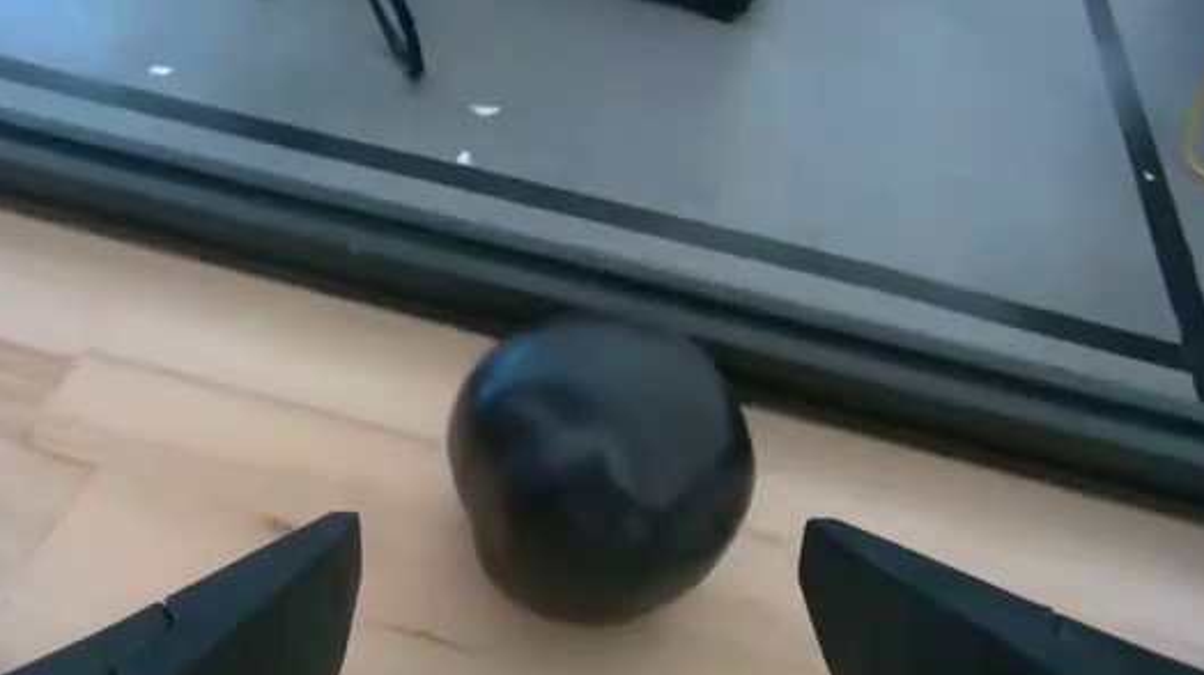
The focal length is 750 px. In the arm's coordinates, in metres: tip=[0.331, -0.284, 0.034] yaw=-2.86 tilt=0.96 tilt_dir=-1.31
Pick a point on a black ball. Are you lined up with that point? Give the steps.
Black ball: pixel (603, 467)
Spot straight below the gripper: (582, 596)
Gap right in the image: about 0.001 m
Gap up in the image: about 0.015 m
Image right, in the arm's axes = (cos(yaw), sin(yaw)) = (cos(-2.86), sin(-2.86)) = (-0.961, -0.278)
Image up, in the arm's axes = (-sin(yaw), cos(yaw)) = (0.278, -0.961)
Move = gap right * image right + gap up * image up = 0.001 * (-0.961, -0.278) + 0.015 * (0.278, -0.961) = (0.003, -0.015) m
Target = tip + move = (0.331, -0.284) + (0.003, -0.015) = (0.334, -0.299) m
Distance to move = sqrt(0.003^2 + (-0.015)^2) = 0.015 m
Lined up (within 0.02 m)? 0.015 < 0.02, so yes
